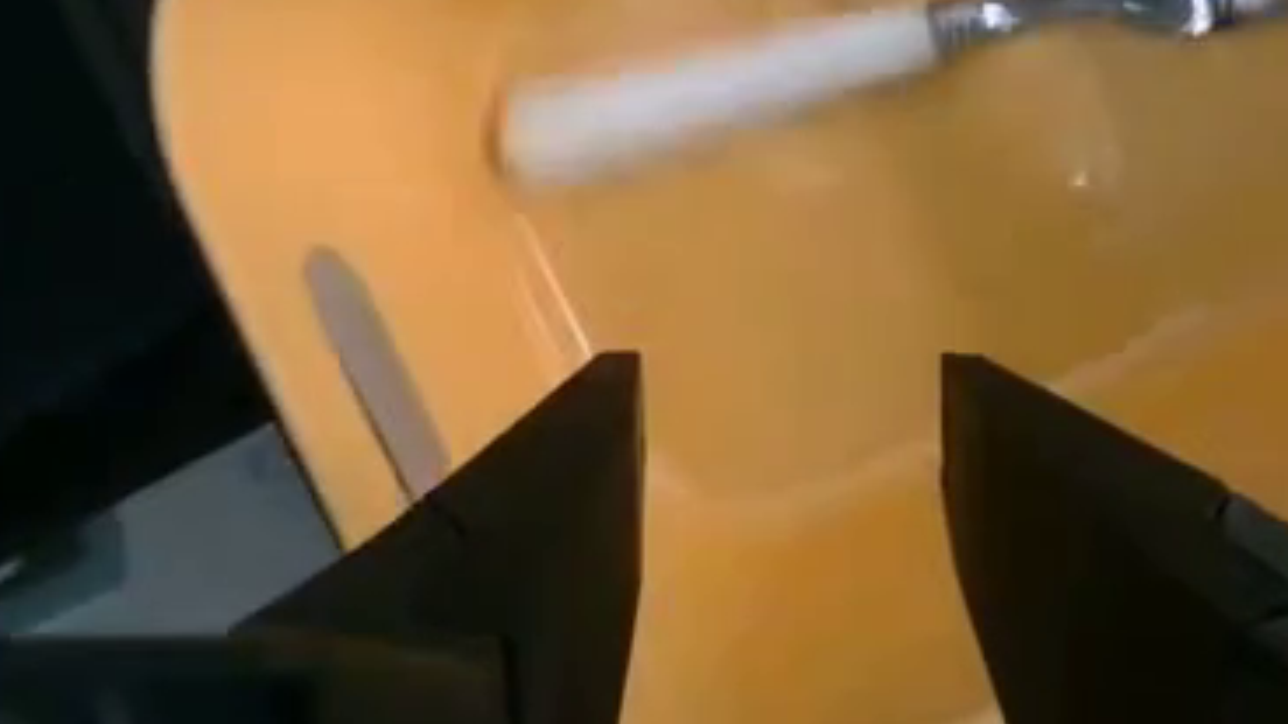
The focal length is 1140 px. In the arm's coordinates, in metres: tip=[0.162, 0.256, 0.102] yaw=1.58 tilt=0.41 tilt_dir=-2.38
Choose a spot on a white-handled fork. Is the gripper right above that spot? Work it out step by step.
White-handled fork: at (859, 57)
Where the gripper would land: (915, 261)
Error right in the picture: about -0.011 m
Error up in the picture: about 0.037 m
Picture right, in the arm's axes = (cos(yaw), sin(yaw)) = (cos(1.58), sin(1.58)) = (-0.009, 1.000)
Picture up, in the arm's axes = (-sin(yaw), cos(yaw)) = (-1.000, -0.009)
Move = error right * picture right + error up * picture up = -0.011 * (-0.009, 1.000) + 0.037 * (-1.000, -0.009) = (-0.037, -0.011) m
New position = tip + move = (0.162, 0.256) + (-0.037, -0.011) = (0.125, 0.245) m
Distance to move = sqrt((-0.037)^2 + (-0.011)^2) = 0.039 m
Lined up (within 0.02 m)? 0.039 >= 0.02, so no
